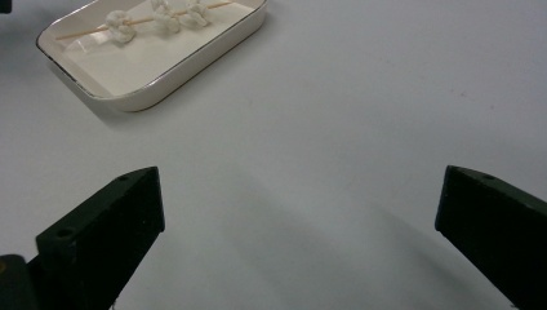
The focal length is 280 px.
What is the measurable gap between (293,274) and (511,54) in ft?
0.57

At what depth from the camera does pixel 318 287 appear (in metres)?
0.10

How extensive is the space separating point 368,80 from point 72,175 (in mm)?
177

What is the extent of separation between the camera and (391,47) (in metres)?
0.18

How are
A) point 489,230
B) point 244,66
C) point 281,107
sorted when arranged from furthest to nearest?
point 244,66
point 281,107
point 489,230

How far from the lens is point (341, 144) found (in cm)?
14.1

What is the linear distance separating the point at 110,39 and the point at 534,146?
0.30m

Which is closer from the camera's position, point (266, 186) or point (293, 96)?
point (266, 186)

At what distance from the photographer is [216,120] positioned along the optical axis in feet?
0.54

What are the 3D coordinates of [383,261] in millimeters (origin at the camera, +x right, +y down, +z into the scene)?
(42, 41, 106)

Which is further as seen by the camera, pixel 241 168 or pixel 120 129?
pixel 120 129

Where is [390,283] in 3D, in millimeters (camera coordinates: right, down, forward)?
(43, 47, 101)

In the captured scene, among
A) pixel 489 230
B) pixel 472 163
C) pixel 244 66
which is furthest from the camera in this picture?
pixel 244 66

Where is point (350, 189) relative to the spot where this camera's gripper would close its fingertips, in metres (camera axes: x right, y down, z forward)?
(0.026, 0.009, 0.014)

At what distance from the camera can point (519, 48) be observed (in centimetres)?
16.3

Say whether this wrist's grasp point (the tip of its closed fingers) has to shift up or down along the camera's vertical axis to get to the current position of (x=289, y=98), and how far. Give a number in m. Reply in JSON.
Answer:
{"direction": "up", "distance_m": 0.040}

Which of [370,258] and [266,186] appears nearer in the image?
[370,258]

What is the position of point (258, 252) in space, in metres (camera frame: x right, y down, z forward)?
(-0.006, 0.040, 0.115)

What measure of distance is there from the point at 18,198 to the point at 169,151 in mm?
84

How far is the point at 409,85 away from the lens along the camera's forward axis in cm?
15.8

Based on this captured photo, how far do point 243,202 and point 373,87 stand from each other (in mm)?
99

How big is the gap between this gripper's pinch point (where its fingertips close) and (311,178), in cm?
2.2

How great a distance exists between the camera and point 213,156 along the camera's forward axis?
14.8 cm

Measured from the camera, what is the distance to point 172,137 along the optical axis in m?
0.16

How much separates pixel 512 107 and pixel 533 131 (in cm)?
1.6

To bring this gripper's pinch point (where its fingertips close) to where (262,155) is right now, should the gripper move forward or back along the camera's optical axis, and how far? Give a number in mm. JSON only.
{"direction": "forward", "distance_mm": 32}

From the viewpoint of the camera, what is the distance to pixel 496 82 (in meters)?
0.15
